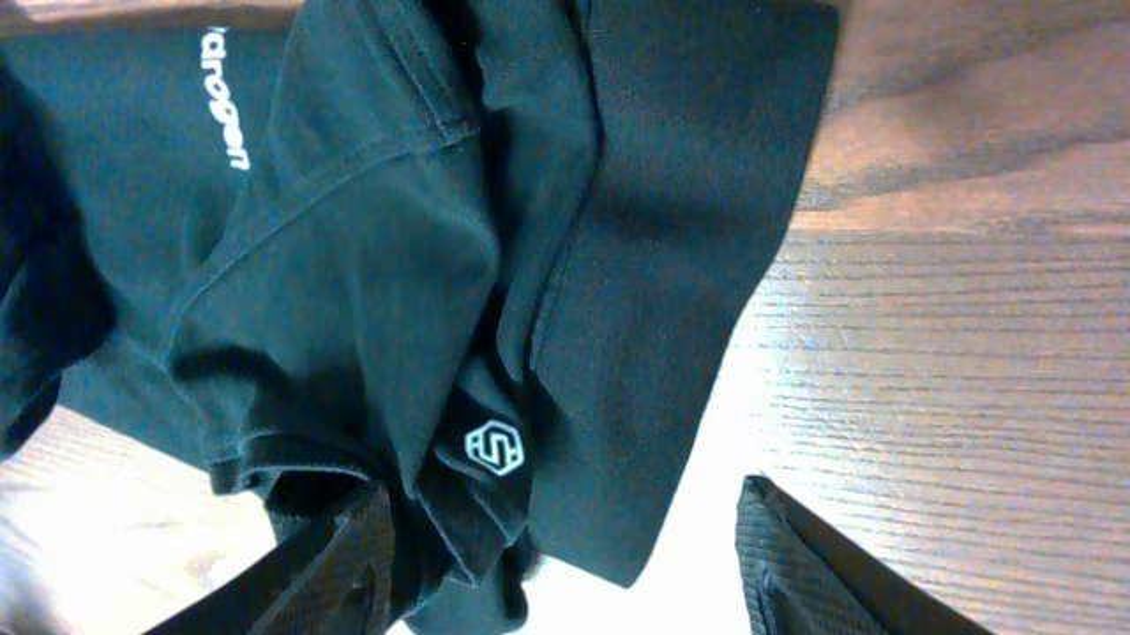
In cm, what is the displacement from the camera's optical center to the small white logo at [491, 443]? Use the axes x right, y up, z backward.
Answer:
(-2.1, -4.0, -17.8)
